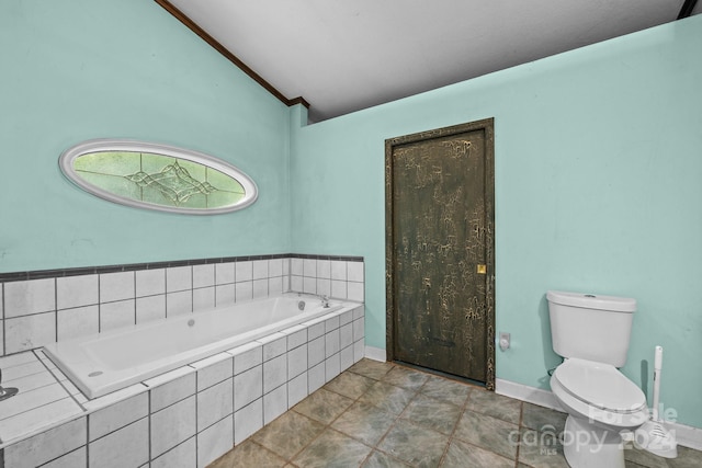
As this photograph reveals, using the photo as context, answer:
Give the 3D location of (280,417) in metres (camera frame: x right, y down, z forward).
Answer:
(-0.42, 1.10, 1.70)

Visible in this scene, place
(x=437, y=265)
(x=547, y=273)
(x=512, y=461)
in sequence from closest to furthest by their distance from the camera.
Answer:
(x=512, y=461) < (x=547, y=273) < (x=437, y=265)

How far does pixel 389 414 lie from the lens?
1.73 m

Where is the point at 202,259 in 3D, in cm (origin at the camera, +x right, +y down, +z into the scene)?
(-118, 20, 225)

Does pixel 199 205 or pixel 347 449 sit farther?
pixel 199 205

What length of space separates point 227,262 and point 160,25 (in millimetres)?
1803

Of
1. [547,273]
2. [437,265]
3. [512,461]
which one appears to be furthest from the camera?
[437,265]

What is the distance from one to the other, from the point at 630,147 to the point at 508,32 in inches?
41.2

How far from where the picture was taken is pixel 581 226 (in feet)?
5.55

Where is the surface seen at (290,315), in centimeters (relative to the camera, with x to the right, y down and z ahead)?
(-56, 75, 262)

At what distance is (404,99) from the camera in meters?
2.29

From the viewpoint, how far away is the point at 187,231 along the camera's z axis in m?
2.17

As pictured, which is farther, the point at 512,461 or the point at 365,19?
the point at 365,19

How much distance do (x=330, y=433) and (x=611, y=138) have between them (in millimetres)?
2291

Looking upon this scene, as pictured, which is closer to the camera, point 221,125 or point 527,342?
point 527,342

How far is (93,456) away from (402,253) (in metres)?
2.00

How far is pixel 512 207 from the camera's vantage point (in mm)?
1884

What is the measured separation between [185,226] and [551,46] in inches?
115

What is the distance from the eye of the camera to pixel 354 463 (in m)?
1.37

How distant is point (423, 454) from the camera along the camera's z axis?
142 centimetres

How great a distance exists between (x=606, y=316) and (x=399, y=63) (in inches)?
85.7

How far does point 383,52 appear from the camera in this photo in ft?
7.16

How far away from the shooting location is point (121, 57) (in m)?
1.83
